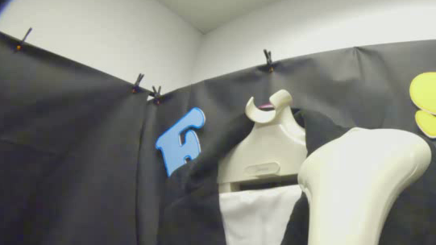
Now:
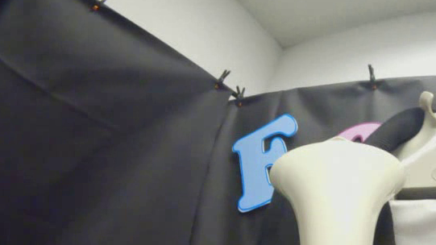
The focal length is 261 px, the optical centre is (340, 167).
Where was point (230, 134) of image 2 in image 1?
[152, 132]
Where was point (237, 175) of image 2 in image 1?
[163, 170]
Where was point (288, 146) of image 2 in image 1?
[199, 137]
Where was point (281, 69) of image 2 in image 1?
[200, 56]
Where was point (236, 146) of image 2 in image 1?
[158, 143]
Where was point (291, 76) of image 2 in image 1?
[209, 62]
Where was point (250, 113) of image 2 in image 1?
[166, 110]
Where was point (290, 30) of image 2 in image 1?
[207, 15]
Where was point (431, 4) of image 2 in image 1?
out of view
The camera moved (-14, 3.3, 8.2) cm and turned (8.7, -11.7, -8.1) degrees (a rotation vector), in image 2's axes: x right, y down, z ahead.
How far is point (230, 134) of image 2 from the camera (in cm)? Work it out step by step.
Same point in image 1: (152, 132)
Lens distortion: too large to triangulate
Depth by eye ≈ 92.4 cm
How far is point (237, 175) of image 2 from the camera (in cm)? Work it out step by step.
Same point in image 1: (163, 170)
Lens distortion: too large to triangulate
Depth by eye ≈ 85.5 cm
